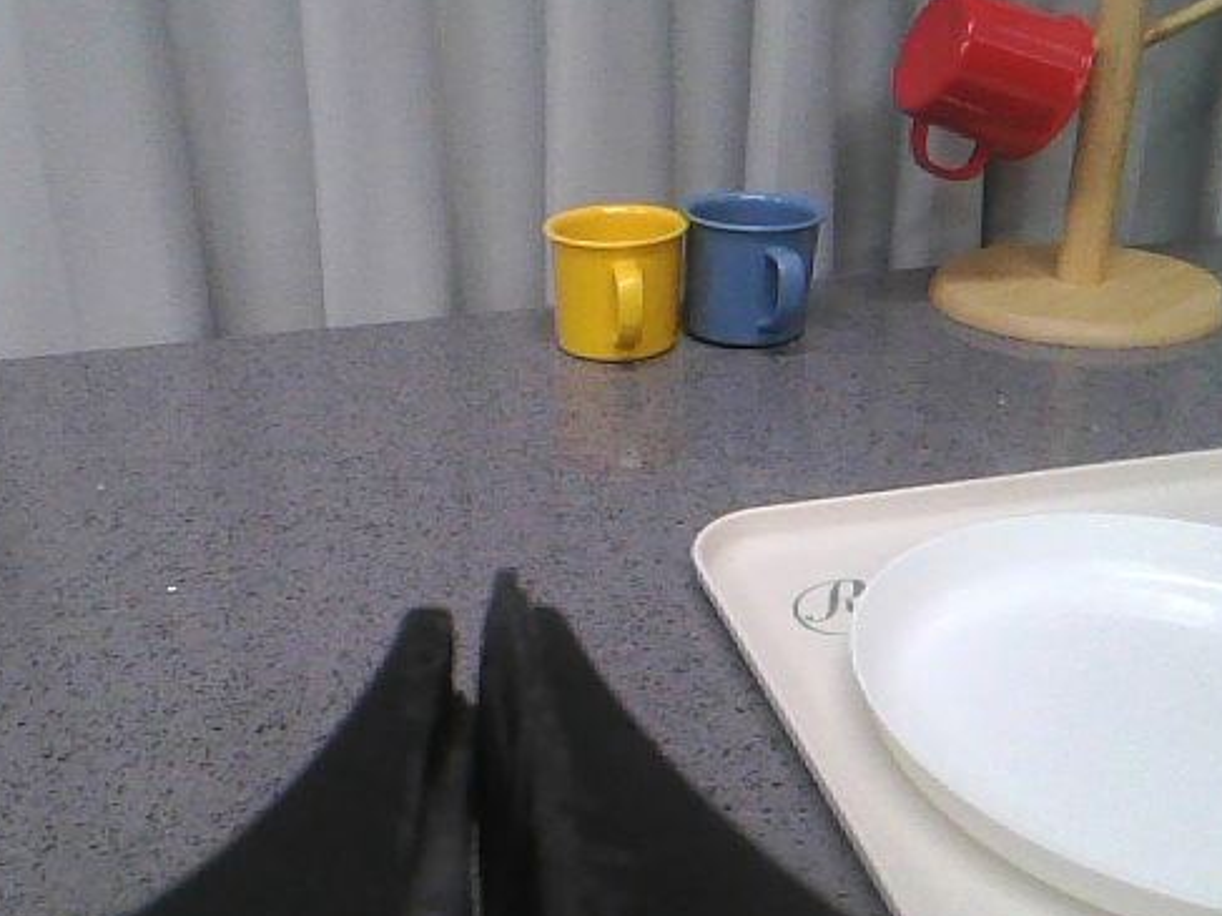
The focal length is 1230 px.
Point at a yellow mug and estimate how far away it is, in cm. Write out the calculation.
Position in the image: (618, 254)
Endpoints: (555, 282), (681, 282)
Span in pixels = 681 - 555 = 126 px
Real span ~ 6.7 cm
Depth = focal length * real span / span in pixels = 1230 * 6.7 / 126 = 65.4 cm
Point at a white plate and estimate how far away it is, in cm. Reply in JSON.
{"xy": [1075, 676], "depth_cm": 38.8}
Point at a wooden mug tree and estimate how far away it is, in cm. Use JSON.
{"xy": [1080, 292], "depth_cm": 68.6}
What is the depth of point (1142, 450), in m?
0.537
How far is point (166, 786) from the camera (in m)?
0.368
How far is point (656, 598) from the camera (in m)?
0.448
